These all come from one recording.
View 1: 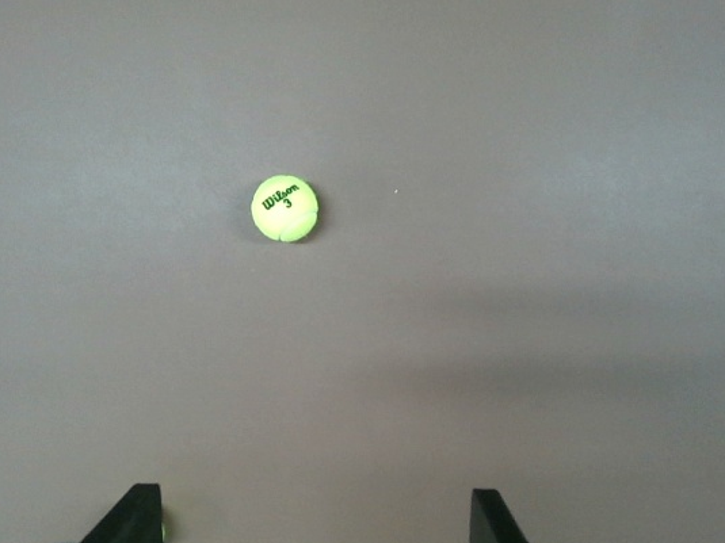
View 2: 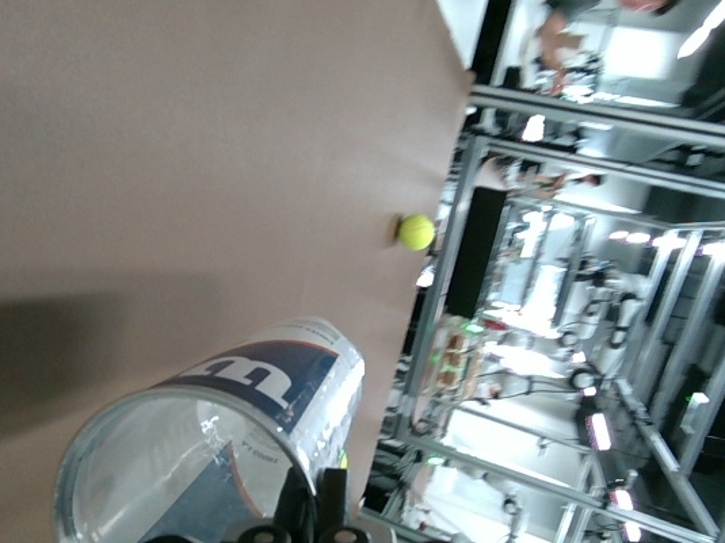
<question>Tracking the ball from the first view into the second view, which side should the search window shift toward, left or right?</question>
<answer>right</answer>
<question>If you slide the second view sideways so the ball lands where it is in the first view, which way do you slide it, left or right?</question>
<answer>left</answer>
